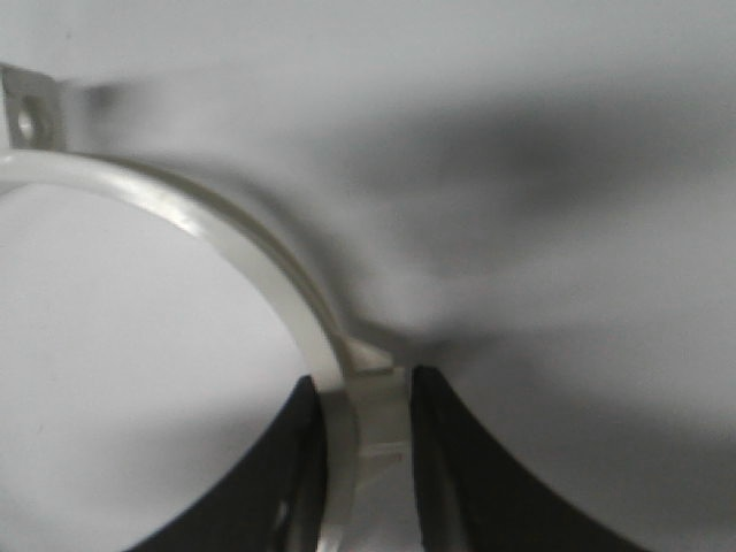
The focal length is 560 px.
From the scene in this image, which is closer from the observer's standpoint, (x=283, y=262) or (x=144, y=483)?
(x=283, y=262)

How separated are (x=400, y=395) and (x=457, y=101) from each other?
6.5 centimetres

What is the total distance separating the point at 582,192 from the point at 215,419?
0.099 meters

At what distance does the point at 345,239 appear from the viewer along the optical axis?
128 millimetres

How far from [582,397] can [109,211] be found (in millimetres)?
115

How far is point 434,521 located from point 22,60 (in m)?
0.129

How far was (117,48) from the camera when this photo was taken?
0.415ft

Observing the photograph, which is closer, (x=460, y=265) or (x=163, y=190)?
(x=163, y=190)

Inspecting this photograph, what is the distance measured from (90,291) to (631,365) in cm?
12.5

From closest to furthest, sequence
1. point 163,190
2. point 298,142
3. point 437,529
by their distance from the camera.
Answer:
point 437,529
point 163,190
point 298,142

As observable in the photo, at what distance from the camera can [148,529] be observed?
138 millimetres

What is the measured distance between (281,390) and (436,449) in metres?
0.057

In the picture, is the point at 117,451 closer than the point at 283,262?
No

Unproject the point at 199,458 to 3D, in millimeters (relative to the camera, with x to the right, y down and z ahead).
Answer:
(-39, 47, 136)

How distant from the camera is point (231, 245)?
0.339 ft

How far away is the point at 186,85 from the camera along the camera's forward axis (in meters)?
0.127

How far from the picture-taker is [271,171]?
128 mm

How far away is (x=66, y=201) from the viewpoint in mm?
130

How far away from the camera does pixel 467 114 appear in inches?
4.91

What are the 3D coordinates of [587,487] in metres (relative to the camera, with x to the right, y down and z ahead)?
(0.051, 0.051, 0.131)

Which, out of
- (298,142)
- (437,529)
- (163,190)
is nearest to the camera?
(437,529)

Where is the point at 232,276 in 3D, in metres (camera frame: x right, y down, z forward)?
(-0.030, 0.003, 0.131)

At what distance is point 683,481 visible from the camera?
0.425 feet
